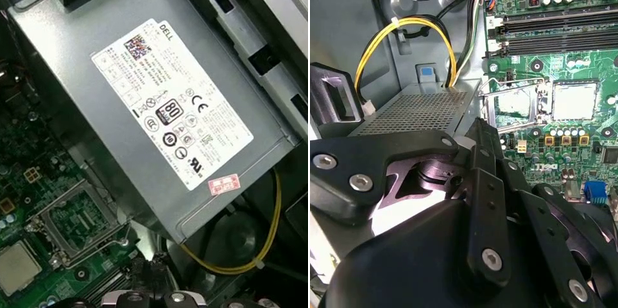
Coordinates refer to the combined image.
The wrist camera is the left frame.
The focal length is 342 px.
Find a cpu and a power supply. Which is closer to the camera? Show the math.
Cpu: at (14, 267), depth ~ 26.6 cm
Power supply: at (173, 93), depth ~ 16.4 cm
Comparison: 16.4 < 26.6
Closer: power supply
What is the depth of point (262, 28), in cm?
16.3
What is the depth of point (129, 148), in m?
0.157
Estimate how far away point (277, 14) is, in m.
0.158
